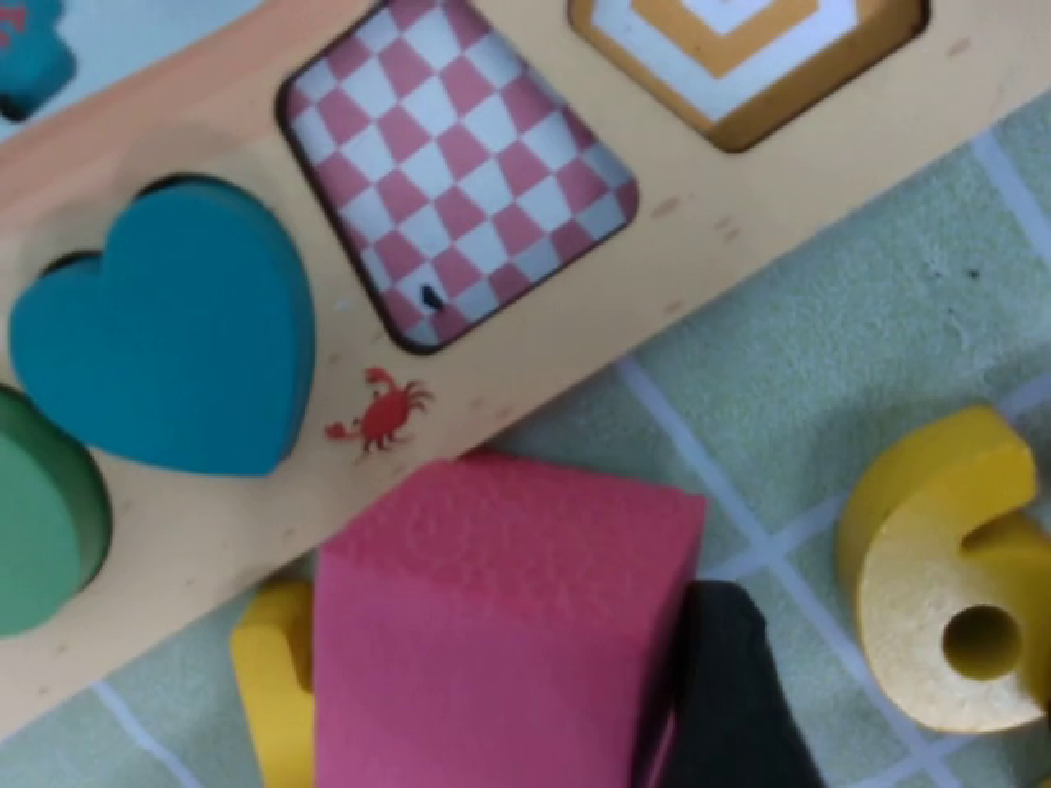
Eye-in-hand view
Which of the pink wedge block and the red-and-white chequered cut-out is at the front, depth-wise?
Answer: pink wedge block
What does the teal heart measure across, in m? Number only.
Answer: 0.036
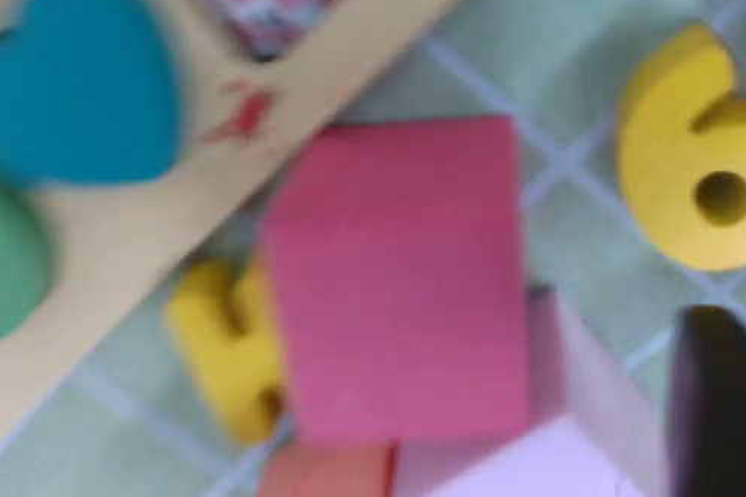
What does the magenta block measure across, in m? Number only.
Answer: 0.036
